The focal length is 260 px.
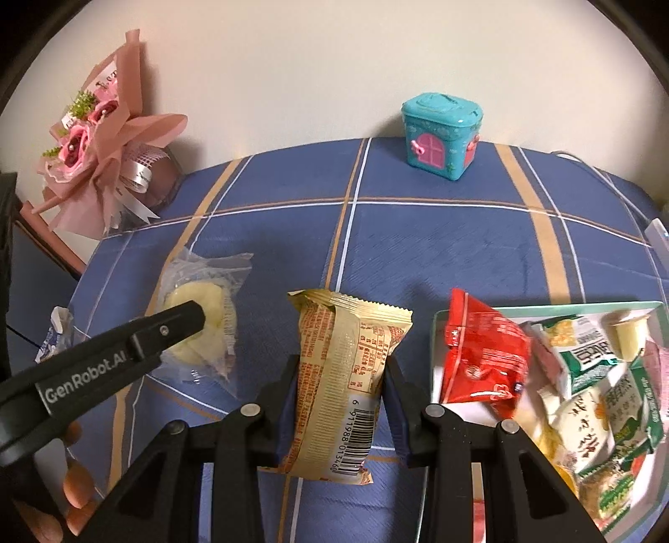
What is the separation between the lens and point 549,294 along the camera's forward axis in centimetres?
16.9

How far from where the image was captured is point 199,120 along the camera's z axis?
0.33 metres

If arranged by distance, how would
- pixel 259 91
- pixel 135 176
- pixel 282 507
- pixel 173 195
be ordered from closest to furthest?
pixel 282 507, pixel 135 176, pixel 259 91, pixel 173 195

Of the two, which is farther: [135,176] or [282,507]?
[135,176]

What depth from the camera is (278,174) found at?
32.6 cm

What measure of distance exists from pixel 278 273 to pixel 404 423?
0.19m

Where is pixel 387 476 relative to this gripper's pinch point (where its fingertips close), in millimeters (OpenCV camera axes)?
(32, 87, 10)

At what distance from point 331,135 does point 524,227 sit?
300 mm

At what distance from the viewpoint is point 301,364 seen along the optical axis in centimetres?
9.9

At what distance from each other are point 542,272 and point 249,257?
28.8 centimetres

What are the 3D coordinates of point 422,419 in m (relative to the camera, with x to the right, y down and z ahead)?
(0.027, 0.041, 0.073)

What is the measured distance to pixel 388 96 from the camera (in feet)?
0.90

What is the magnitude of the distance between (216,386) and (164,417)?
0.08 metres

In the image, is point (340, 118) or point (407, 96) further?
point (340, 118)

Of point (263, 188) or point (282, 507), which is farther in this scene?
point (263, 188)

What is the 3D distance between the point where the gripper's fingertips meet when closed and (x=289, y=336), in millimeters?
86

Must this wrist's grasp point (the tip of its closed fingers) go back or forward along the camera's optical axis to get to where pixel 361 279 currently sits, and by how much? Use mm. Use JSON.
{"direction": "forward", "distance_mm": 86}

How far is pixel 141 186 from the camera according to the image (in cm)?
26.9

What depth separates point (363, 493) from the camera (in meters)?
0.14

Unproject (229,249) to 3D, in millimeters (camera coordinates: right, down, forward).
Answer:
(-124, -51, 271)

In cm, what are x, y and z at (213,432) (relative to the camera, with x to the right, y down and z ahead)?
(-4.1, 4.5, 6.7)

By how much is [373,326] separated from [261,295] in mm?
146

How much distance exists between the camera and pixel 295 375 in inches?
3.83

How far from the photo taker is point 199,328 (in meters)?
0.13

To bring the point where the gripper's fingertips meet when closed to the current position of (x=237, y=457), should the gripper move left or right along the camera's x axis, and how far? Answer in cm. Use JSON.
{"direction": "left", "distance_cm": 2.8}

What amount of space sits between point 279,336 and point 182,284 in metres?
0.09

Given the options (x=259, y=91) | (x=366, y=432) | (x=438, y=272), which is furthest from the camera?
(x=259, y=91)
